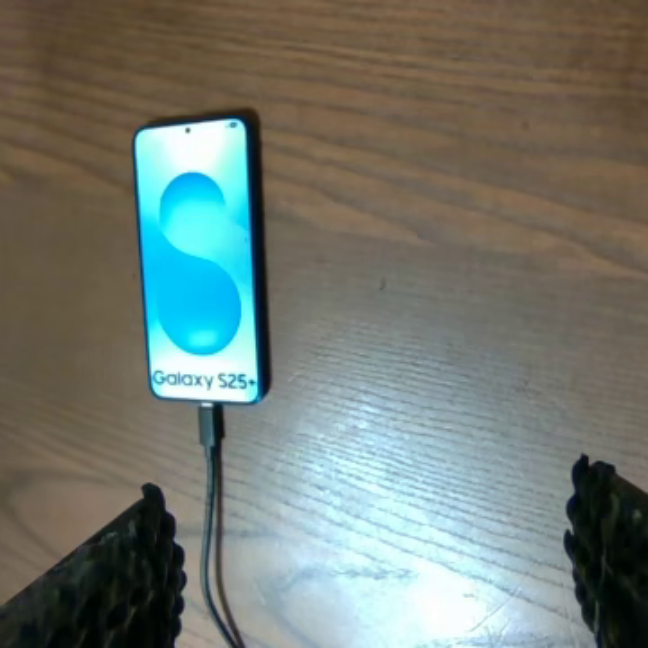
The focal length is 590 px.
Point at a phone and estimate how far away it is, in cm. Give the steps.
Position in the image: (193, 152)
Edges: (194, 117), (209, 401)
Apparent size = √((209 − 194)² + (401 − 117)²) = 284 px
Physical size ≈ 15.7 cm
Depth = focal length × physical size ÷ apparent size = 590 × 15.7 ÷ 284 = 32.6 cm
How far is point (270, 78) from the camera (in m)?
0.309
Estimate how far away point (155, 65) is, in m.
0.328
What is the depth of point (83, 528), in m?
0.384
